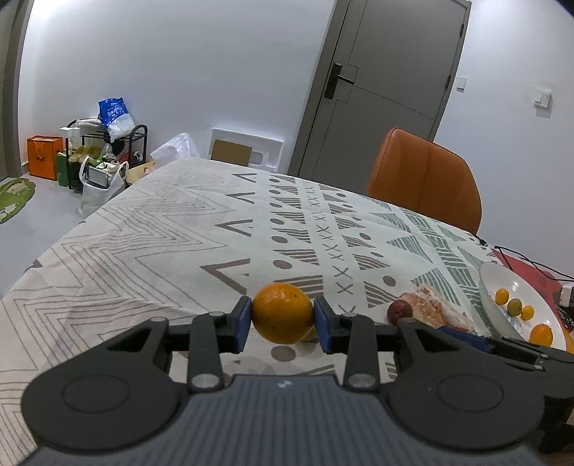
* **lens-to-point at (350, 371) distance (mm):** 65
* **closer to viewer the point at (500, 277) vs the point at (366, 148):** point at (500, 277)
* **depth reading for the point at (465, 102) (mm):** 1196
